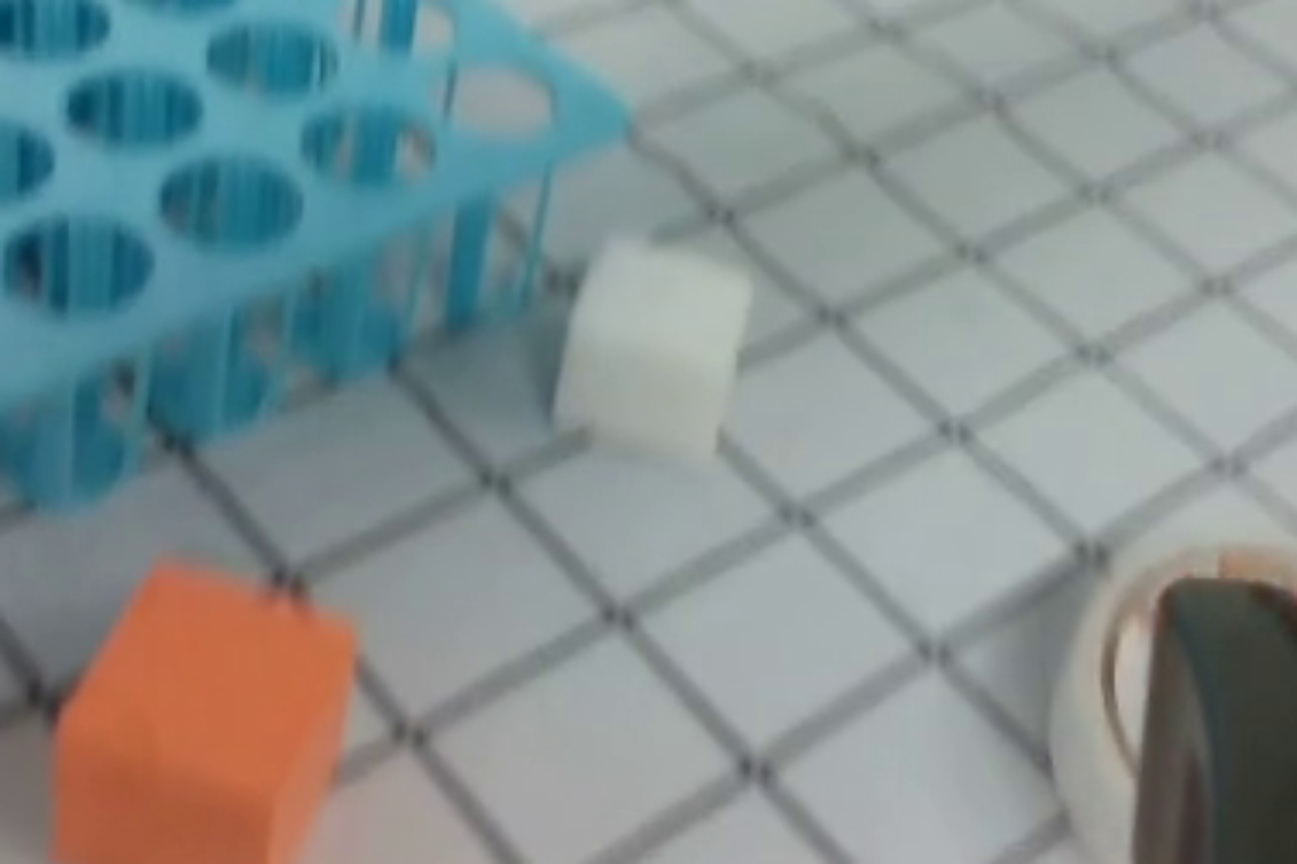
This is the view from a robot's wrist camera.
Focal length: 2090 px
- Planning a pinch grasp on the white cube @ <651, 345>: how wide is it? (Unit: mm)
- 36 millimeters
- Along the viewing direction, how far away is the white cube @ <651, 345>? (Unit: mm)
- 425 millimeters
